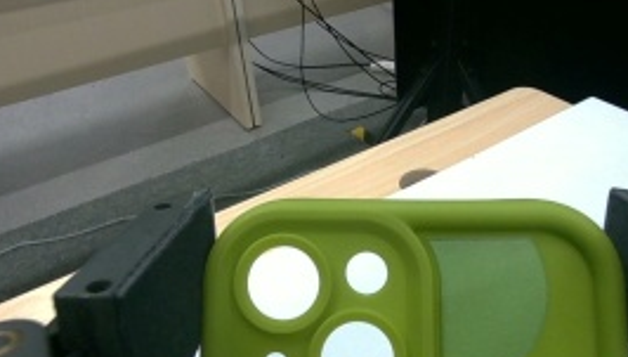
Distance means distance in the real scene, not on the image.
point-to-point distance point (423, 235)–point (494, 313) = 1.6 centimeters
camera depth of point (374, 221) = 7.9 centimeters
closest to lens, point (171, 39) or point (423, 235) = point (423, 235)
depth reading for point (67, 8) = 141.0 centimeters
camera range to point (494, 313) = 7.7 centimeters
point (624, 178) camera range = 44.9 centimeters
depth at point (329, 270) = 7.9 centimeters
point (374, 221) to point (624, 178) dist = 46.4 centimeters
